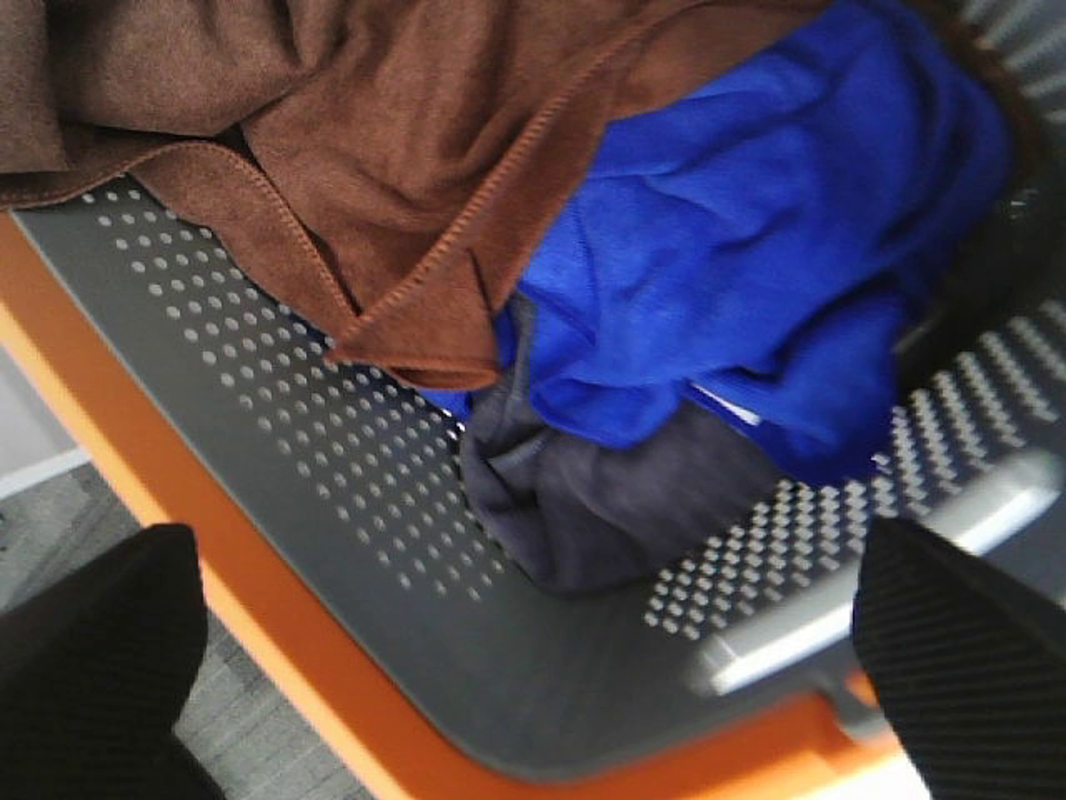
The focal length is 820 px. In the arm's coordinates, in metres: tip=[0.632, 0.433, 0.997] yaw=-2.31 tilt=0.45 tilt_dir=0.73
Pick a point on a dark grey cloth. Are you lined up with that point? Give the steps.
Dark grey cloth: at (600, 502)
Going straight down, the gripper lands at: (751, 310)
Offset right in the picture ≈ -0.049 m
Offset up in the picture ≈ -0.083 m
Picture right, in the arm's axes = (cos(yaw), sin(yaw)) = (cos(-2.31), sin(-2.31)) = (-0.674, -0.739)
Picture up, in the arm's axes = (-sin(yaw), cos(yaw)) = (0.739, -0.674)
Move = offset right * picture right + offset up * picture up = -0.049 * (-0.674, -0.739) + (-0.083) * (0.739, -0.674) = (-0.028, 0.092) m
Target = tip + move = (0.632, 0.433) + (-0.028, 0.092) = (0.604, 0.525) m
Length of the move = sqrt((-0.028)^2 + 0.092^2) = 0.096 m
Lined up (within 0.02 m)? 0.096 >= 0.02, so no
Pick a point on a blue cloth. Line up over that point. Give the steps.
Blue cloth: at (750, 250)
Going straight down, the gripper lands at: (751, 310)
Offset right in the picture ≈ -0.003 m
Offset up in the picture ≈ 0.019 m
Picture right, in the arm's axes = (cos(yaw), sin(yaw)) = (cos(-2.31), sin(-2.31)) = (-0.674, -0.739)
Picture up, in the arm's axes = (-sin(yaw), cos(yaw)) = (0.739, -0.674)
Move = offset right * picture right + offset up * picture up = -0.003 * (-0.674, -0.739) + 0.019 * (0.739, -0.674) = (0.016, -0.011) m
Target = tip + move = (0.632, 0.433) + (0.016, -0.011) = (0.648, 0.422) m
Length of the move = sqrt(0.016^2 + (-0.011)^2) = 0.019 m
Lined up before moving (within 0.02 m)? 0.019 < 0.02, so yes
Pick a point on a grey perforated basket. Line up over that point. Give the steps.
Grey perforated basket: at (302, 434)
Going straight down, the gripper lands at: (751, 310)
Offset right in the picture ≈ -0.144 m
Offset up in the picture ≈ -0.050 m
Picture right, in the arm's axes = (cos(yaw), sin(yaw)) = (cos(-2.31), sin(-2.31)) = (-0.674, -0.739)
Picture up, in the arm's axes = (-sin(yaw), cos(yaw)) = (0.739, -0.674)
Move = offset right * picture right + offset up * picture up = -0.144 * (-0.674, -0.739) + (-0.050) * (0.739, -0.674) = (0.060, 0.140) m
Target = tip + move = (0.632, 0.433) + (0.060, 0.140) = (0.692, 0.573) m
Length of the move = sqrt(0.060^2 + 0.140^2) = 0.152 m
Lined up before moving (within 0.02 m)? 0.152 >= 0.02, so no
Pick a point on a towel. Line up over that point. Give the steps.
Towel: at (385, 135)
Going straight down, the gripper lands at: (751, 310)
Offset right in the picture ≈ -0.135 m
Offset up in the picture ≈ 0.052 m
Picture right, in the arm's axes = (cos(yaw), sin(yaw)) = (cos(-2.31), sin(-2.31)) = (-0.674, -0.739)
Picture up, in the arm's axes = (-sin(yaw), cos(yaw)) = (0.739, -0.674)
Move = offset right * picture right + offset up * picture up = -0.135 * (-0.674, -0.739) + 0.052 * (0.739, -0.674) = (0.129, 0.065) m
Target = tip + move = (0.632, 0.433) + (0.129, 0.065) = (0.761, 0.498) m
Length of the move = sqrt(0.129^2 + 0.065^2) = 0.144 m
Lined up before moving (within 0.02 m)? 0.144 >= 0.02, so no
